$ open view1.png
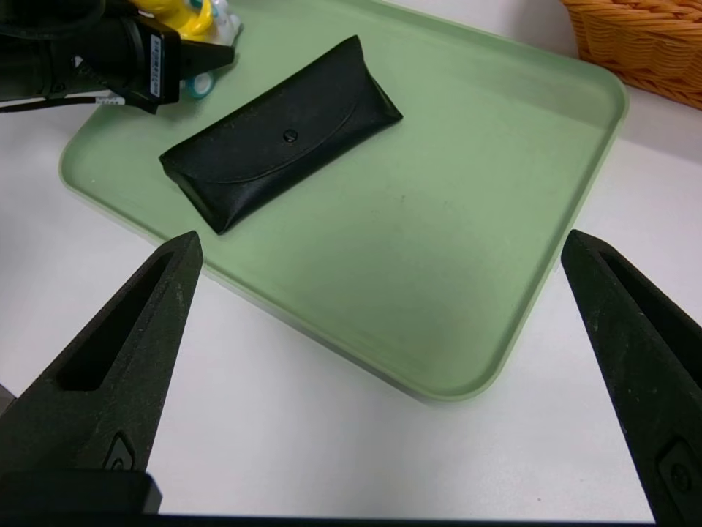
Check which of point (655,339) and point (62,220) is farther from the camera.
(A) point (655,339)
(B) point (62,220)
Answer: B
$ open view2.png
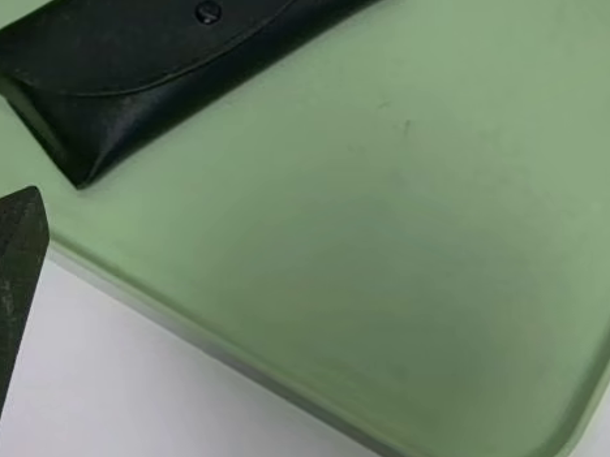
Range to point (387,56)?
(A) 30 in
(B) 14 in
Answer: B
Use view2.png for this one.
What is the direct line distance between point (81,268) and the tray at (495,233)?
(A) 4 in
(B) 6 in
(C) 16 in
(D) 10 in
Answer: B
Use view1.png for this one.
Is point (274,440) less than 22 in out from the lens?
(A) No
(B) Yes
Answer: B
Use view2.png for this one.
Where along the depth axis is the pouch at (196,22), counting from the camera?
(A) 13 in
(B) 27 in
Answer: A
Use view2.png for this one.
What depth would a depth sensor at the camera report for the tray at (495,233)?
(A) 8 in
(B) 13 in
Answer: B
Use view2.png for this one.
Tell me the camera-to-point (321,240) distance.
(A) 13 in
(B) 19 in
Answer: A
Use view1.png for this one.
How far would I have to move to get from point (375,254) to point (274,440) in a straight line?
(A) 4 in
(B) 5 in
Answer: B
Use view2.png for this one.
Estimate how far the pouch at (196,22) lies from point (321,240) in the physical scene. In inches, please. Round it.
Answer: 4 in
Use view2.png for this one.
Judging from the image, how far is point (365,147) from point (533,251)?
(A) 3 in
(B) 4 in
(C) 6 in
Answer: A
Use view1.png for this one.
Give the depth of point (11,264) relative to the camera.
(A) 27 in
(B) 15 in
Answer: B
